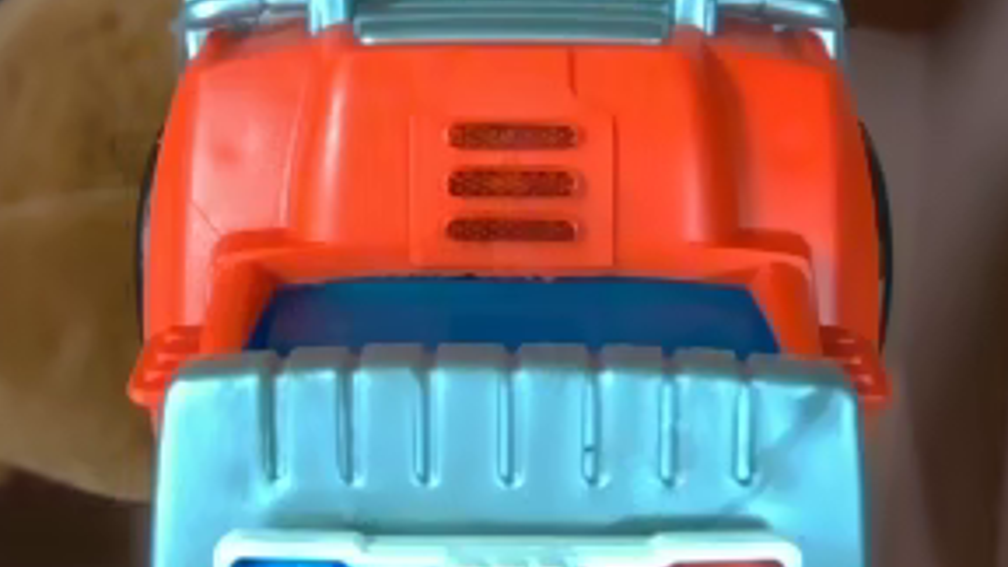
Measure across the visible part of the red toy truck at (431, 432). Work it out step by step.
Actual size ~ 4.3 cm
Edges: (159, 432), (859, 432)
Apparent size = 859 - 159 = 700 px
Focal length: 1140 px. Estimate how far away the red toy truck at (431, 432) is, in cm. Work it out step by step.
Distance from the camera = focal length * actual size / apparent size = 1140 * 4.3 / 700 = 7.0 cm
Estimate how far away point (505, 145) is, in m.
0.078
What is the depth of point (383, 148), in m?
0.078
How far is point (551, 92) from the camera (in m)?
0.079
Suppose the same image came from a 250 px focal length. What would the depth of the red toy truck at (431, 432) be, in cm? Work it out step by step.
Distance from the camera = focal length * actual size / apparent size = 250 * 4.3 / 700 = 1.5 cm
